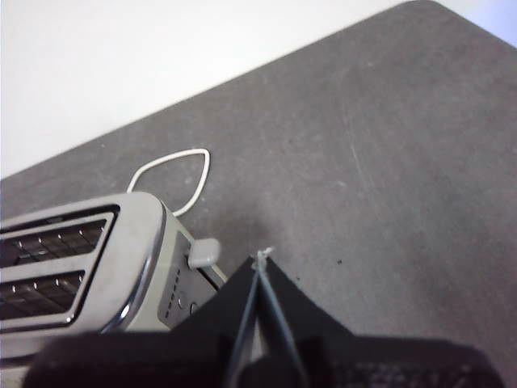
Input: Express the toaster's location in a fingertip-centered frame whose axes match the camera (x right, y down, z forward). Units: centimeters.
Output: [-15.5, 3.5, 16.3]
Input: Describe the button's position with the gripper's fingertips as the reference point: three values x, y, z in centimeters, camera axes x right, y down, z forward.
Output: [-7.0, 6.7, 17.1]
